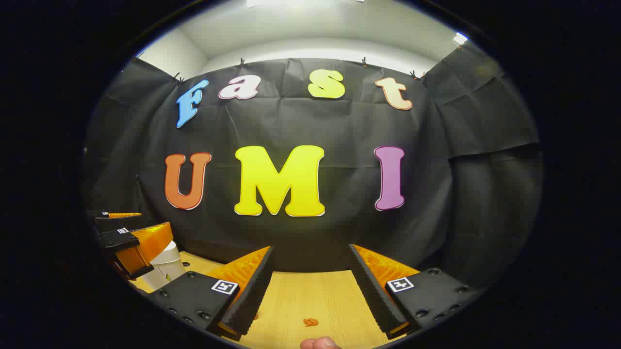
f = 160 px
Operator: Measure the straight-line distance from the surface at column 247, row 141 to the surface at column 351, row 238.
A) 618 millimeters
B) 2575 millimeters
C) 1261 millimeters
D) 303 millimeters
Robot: A) 618 millimeters
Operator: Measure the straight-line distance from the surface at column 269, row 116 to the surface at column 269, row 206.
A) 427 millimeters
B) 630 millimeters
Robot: A) 427 millimeters
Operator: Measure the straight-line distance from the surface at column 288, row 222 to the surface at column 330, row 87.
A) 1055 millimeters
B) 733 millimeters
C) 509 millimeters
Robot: B) 733 millimeters
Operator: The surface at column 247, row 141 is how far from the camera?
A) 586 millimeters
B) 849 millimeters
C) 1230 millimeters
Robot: A) 586 millimeters
